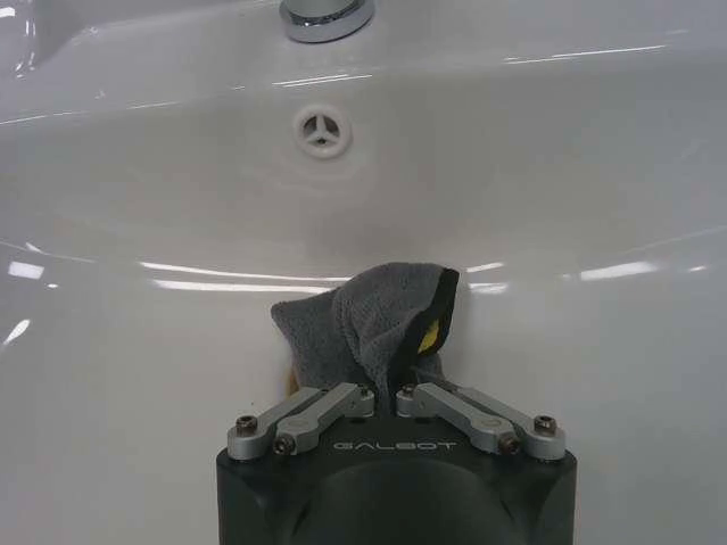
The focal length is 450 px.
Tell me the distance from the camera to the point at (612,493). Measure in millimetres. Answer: Around 190mm.
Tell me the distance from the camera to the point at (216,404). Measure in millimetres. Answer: Around 252mm.
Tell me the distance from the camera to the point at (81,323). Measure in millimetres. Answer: Around 281mm.
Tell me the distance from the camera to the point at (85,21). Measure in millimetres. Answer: Around 278mm.
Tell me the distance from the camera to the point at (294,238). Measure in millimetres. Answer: Around 261mm.
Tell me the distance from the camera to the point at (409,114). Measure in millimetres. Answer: Around 212mm.
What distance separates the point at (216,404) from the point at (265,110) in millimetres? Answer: My estimate is 163mm.
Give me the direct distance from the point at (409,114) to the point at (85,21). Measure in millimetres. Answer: Straight line: 225mm.
